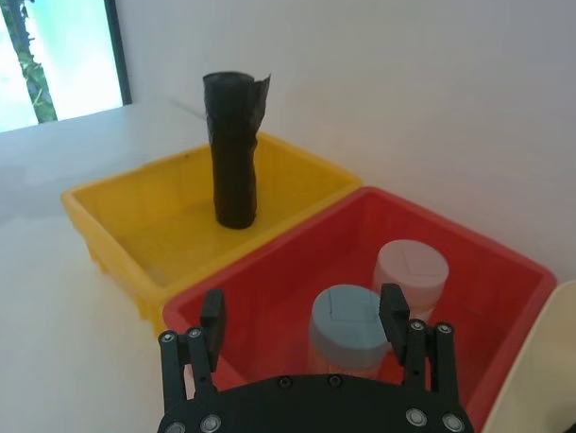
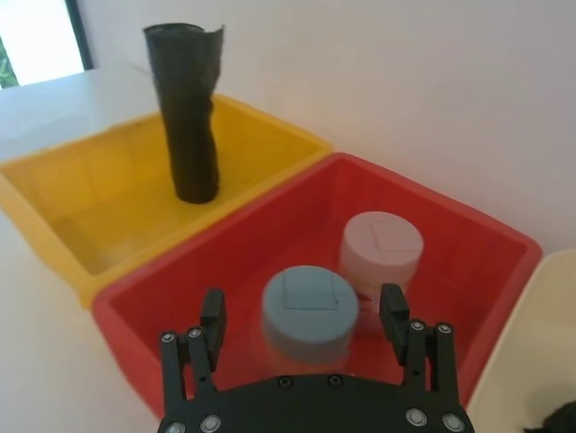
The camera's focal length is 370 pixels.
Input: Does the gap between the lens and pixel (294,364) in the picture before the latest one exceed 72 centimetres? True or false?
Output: False
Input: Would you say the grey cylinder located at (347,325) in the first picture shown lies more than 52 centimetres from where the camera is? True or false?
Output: False
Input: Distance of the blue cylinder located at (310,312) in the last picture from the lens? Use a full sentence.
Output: In camera coordinates, the blue cylinder located at (310,312) in the last picture has a depth of 18.8 centimetres.
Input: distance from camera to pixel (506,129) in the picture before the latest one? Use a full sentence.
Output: From the lens, pixel (506,129) in the picture before the latest one is about 33.4 centimetres away.
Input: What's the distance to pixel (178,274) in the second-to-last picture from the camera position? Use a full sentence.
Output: The estimated depth of pixel (178,274) in the second-to-last picture from the camera is 37.5 centimetres.
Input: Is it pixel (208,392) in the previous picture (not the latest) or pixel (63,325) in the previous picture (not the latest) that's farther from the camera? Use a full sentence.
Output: Comparing how far pixel (208,392) in the previous picture (not the latest) and pixel (63,325) in the previous picture (not the latest) are from the camera, the farther is pixel (63,325) in the previous picture (not the latest).
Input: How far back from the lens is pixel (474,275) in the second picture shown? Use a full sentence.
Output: Relative to the camera, pixel (474,275) in the second picture shown sits at a depth of 30.2 centimetres.
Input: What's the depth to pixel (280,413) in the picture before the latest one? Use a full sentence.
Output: Relative to the camera, pixel (280,413) in the picture before the latest one sits at a depth of 10.3 centimetres.
